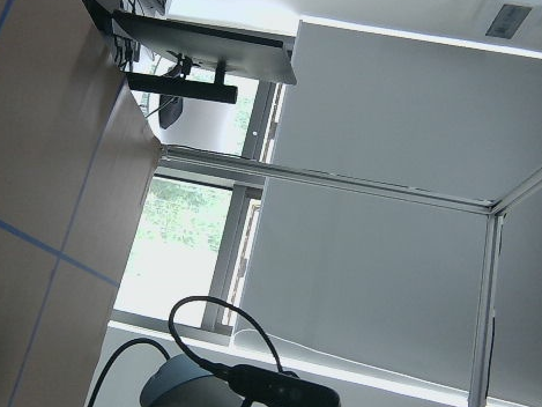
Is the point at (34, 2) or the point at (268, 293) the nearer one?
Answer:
point at (34, 2)
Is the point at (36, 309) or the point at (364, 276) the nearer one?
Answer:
point at (36, 309)
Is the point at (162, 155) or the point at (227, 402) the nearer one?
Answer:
point at (227, 402)
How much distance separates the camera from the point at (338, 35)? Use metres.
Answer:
2.87
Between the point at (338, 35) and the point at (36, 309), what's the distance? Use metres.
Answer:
2.34
